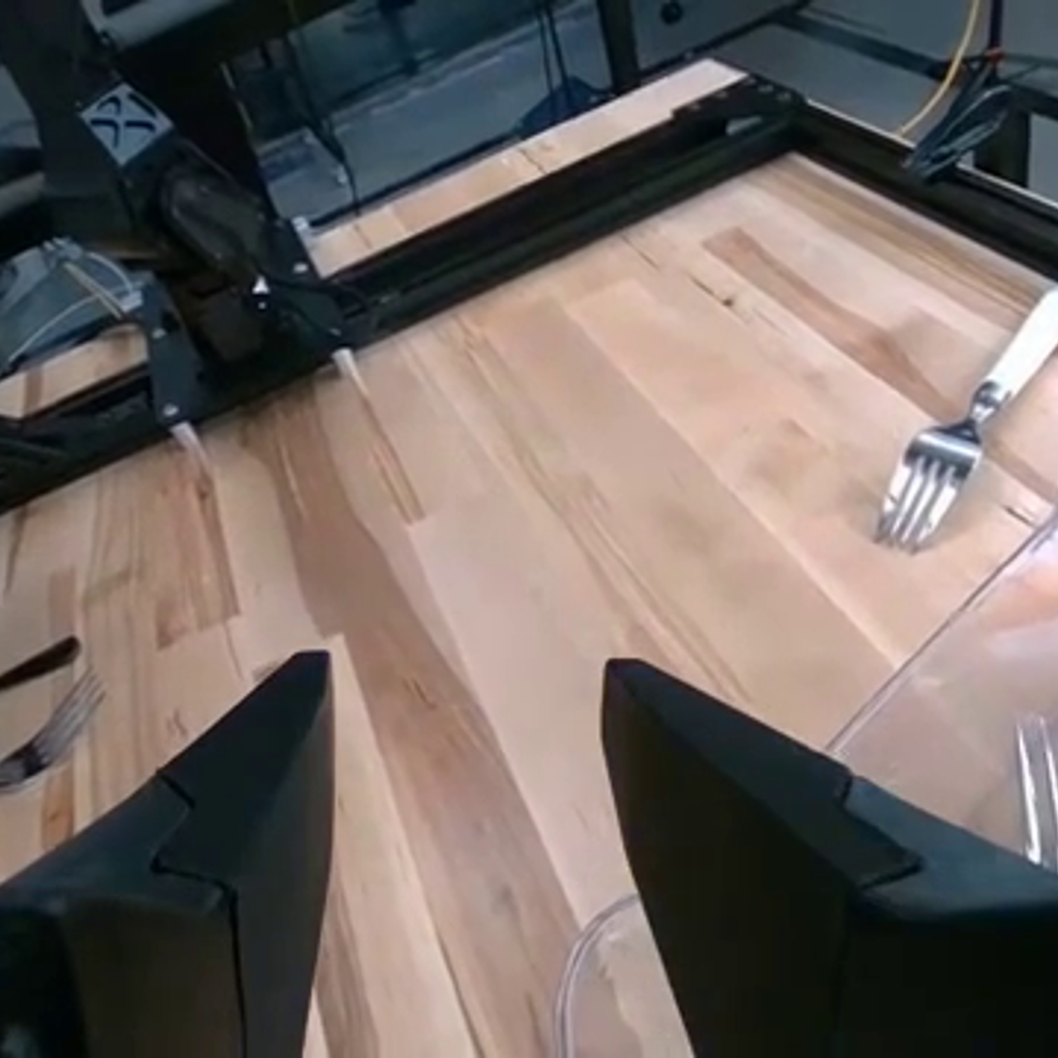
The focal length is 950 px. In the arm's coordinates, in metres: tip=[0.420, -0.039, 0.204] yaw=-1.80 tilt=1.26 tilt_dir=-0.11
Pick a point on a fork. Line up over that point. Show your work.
Fork: at (944, 451)
Where the gripper would land: below the picture
Gap right in the picture ≈ 0.146 m
Gap up in the picture ≈ 0.235 m
Picture right, in the arm's axes = (cos(yaw), sin(yaw)) = (cos(-1.80), sin(-1.80)) = (-0.227, -0.974)
Picture up, in the arm's axes = (-sin(yaw), cos(yaw)) = (0.974, -0.227)
Move = gap right × picture right + gap up × picture up = 0.146 × (-0.227, -0.974) + 0.235 × (0.974, -0.227) = (0.196, -0.196) m
Goal = tip + move = (0.420, -0.039) + (0.196, -0.196) = (0.616, -0.235) m
Distance to move = √(0.196² + (-0.196)²) = 0.277 m
Lined up before the move (within 0.02 m)? 0.277 ≥ 0.02, so no
